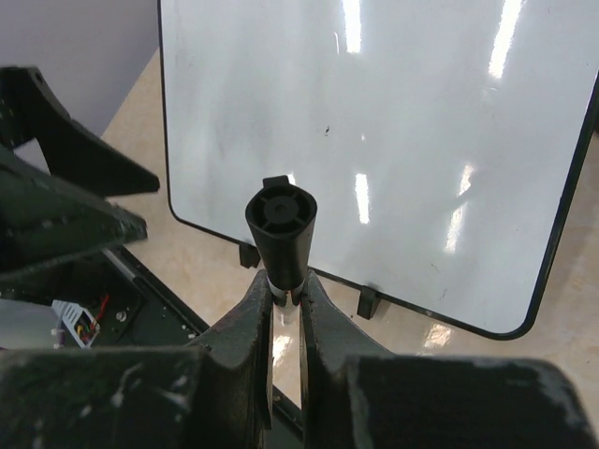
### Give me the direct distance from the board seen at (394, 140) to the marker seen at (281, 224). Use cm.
22.8 cm

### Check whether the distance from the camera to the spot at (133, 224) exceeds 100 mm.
Yes

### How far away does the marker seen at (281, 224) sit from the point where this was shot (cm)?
7.8 cm

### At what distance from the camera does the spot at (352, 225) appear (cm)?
31.9 cm

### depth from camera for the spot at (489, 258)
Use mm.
255 mm

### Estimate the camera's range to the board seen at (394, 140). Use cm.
28.2 cm

